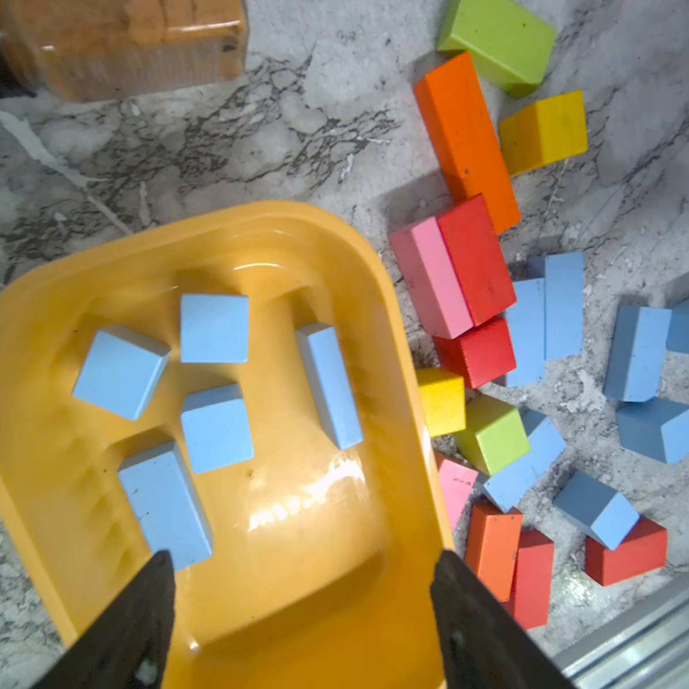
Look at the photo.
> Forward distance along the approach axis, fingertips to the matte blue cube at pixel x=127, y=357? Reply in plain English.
8.4 cm or so.
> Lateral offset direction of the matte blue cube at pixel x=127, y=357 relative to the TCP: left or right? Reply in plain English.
Pretty sure it's left.
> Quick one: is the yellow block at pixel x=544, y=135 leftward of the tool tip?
no
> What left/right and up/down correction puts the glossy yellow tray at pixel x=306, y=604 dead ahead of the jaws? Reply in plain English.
Move the gripper 0.5 cm right and 14.7 cm down.
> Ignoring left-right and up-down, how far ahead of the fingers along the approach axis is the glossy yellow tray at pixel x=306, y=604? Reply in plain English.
Something like 8.2 cm.
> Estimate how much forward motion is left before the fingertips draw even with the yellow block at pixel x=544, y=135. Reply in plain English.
That'd be 16.1 cm.
